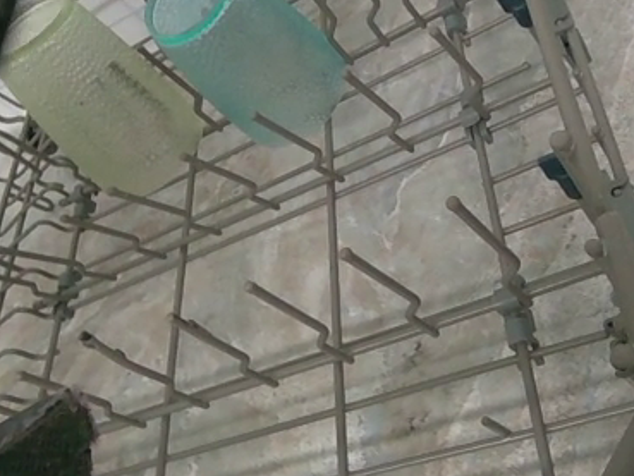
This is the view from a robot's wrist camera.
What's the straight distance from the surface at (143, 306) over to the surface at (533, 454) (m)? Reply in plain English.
The distance separating the surface at (143, 306) and the surface at (533, 454) is roughly 0.292m.

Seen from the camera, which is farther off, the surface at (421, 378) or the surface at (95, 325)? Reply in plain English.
Comparing the surface at (95, 325) and the surface at (421, 378), the more distant object is the surface at (95, 325).

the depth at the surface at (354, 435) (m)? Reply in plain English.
The distance from the camera to the surface at (354, 435) is 0.337m.

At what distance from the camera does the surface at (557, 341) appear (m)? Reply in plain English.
The scene depth at the surface at (557, 341) is 0.293m.

